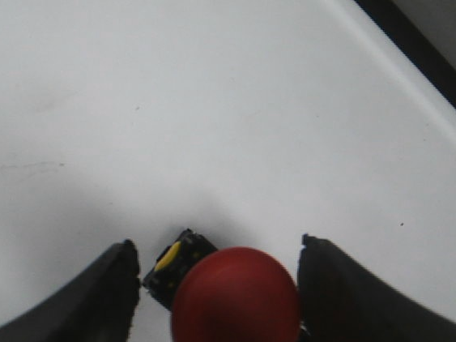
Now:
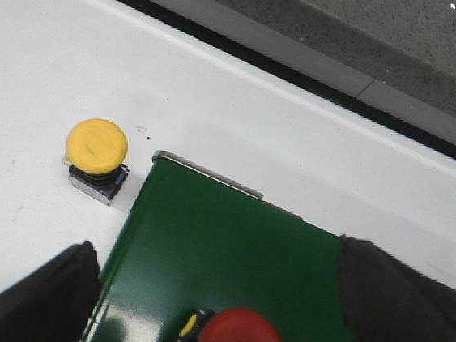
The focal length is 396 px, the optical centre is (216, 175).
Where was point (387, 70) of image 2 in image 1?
out of view
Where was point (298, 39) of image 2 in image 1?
out of view
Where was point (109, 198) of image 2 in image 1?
out of view
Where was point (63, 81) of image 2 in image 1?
[259, 156]
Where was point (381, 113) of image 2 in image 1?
out of view
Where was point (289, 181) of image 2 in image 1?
out of view
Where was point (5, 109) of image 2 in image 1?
[160, 188]
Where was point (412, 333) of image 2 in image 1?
on the gripper
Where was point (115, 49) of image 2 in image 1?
[347, 112]
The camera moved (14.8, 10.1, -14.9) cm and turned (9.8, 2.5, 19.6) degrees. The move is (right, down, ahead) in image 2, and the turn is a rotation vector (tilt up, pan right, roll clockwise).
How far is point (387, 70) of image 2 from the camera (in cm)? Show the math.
In image 1: out of view, so can't triangulate
Estimated depth ~ 34.9 cm
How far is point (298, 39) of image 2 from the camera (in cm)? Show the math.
In image 1: out of view, so can't triangulate
Estimated depth ~ 35.7 cm
